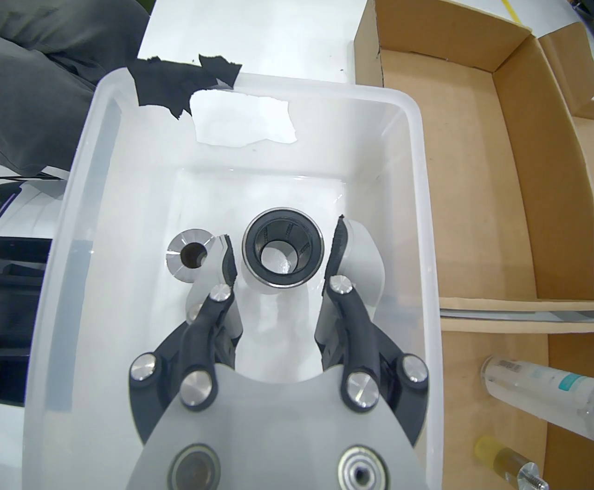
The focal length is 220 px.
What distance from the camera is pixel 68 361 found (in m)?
0.104

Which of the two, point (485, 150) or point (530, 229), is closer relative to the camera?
point (530, 229)

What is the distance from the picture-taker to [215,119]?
0.524 feet

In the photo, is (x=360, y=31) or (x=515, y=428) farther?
(x=360, y=31)

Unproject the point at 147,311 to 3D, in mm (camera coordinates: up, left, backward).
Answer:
(-64, 123, -186)

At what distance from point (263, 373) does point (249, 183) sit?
0.175 metres

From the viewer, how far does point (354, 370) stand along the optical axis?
6.1 cm

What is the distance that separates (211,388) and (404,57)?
38.7cm

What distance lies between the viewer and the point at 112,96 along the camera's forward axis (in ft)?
0.413

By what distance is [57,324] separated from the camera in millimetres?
98

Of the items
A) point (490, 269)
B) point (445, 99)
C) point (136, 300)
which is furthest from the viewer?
point (445, 99)

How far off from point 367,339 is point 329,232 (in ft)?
0.503

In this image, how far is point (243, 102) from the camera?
5.70 inches

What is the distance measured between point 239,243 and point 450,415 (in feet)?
0.823

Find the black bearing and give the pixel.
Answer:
(260, 241)

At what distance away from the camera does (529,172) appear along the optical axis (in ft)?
0.779

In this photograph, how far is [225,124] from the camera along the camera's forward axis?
0.540ft

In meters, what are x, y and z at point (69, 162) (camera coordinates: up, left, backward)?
(0.120, 0.364, -0.341)

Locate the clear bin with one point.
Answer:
[420, 186]
